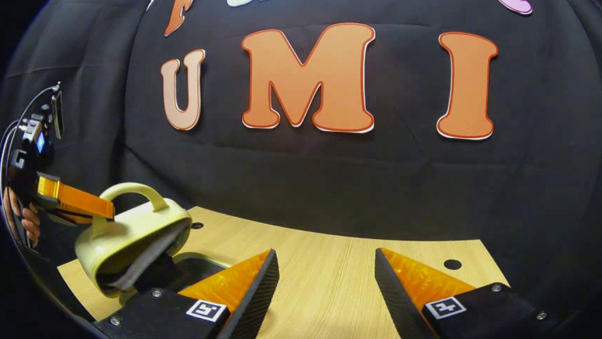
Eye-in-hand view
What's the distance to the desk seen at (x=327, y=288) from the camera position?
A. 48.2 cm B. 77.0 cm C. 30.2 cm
A
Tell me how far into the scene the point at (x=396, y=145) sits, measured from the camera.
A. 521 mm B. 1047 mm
A
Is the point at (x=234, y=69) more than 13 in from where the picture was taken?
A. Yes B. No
A
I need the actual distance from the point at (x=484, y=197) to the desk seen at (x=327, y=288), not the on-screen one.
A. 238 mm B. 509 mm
B
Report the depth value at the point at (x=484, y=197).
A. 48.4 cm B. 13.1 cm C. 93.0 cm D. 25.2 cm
A
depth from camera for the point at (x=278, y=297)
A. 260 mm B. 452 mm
B
